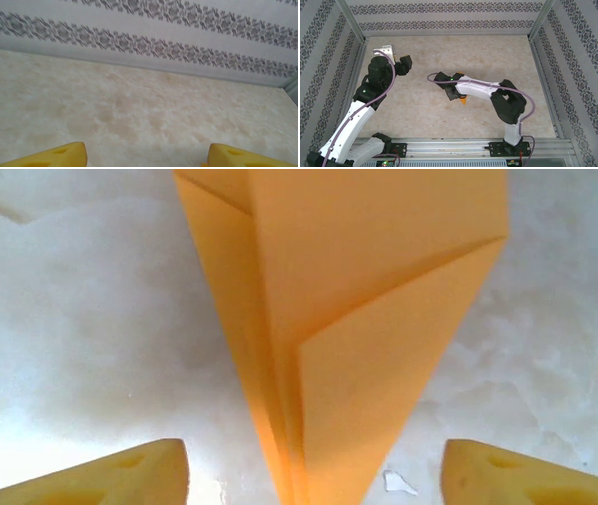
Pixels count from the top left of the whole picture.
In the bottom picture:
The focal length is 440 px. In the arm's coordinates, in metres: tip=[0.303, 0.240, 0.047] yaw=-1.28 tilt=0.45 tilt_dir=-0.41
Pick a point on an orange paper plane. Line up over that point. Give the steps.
Orange paper plane: at (358, 244)
Where the gripper would land: (278, 403)
Error right in the image ≈ 0.025 m
Error up in the image ≈ 0.046 m
Image right, in the arm's axes = (cos(yaw), sin(yaw)) = (cos(-1.28), sin(-1.28)) = (0.287, -0.958)
Image up, in the arm's axes = (-sin(yaw), cos(yaw)) = (0.958, 0.287)
Move = error right × image right + error up × image up = 0.025 × (0.287, -0.958) + 0.046 × (0.958, 0.287) = (0.051, -0.011) m
Goal = tip + move = (0.303, 0.240) + (0.051, -0.011) = (0.354, 0.229) m
Distance to move = √(0.051² + (-0.011)²) = 0.052 m
Lined up already (within 0.02 m)? 0.052 ≥ 0.02, so no
